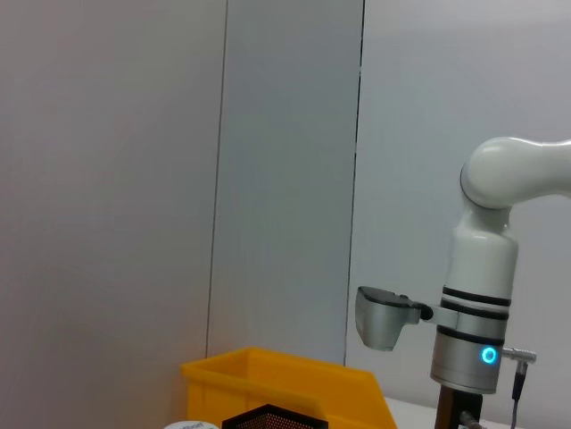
Depth to the spot at 297,374, please. I need it in cm. No need to be exact.
70 cm
Tell me which of the spot at 537,172 and the spot at 384,231 is more distant from the lens.
the spot at 384,231
The spot at 339,395 closer than the spot at 54,46? Write 1 for yes and 0 for no.
0
does the spot at 28,109 sit closer to the lens than the spot at 390,187 does
Write 1 for yes and 0 for no.
1
Please determine how far apart the spot at 28,109 and the spot at 339,395 are. I need it in cm. No need to be exact.
47 cm
